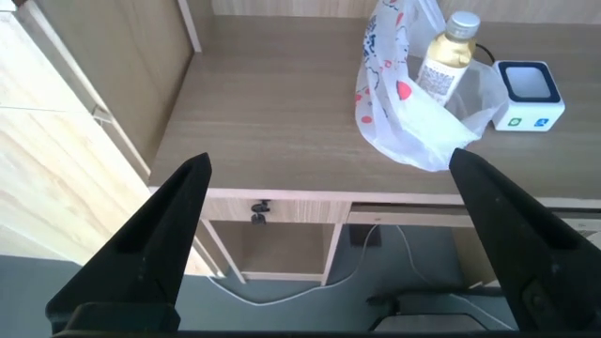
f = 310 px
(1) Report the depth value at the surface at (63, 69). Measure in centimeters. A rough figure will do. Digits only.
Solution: 35
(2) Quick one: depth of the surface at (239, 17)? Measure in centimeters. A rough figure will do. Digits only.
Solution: 72
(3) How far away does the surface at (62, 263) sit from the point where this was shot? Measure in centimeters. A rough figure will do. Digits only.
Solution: 116
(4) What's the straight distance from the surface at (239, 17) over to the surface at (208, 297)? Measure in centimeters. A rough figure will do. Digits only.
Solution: 87
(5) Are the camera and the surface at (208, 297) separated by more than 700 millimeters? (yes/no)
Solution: yes
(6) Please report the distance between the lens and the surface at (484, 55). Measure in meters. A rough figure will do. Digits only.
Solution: 0.65
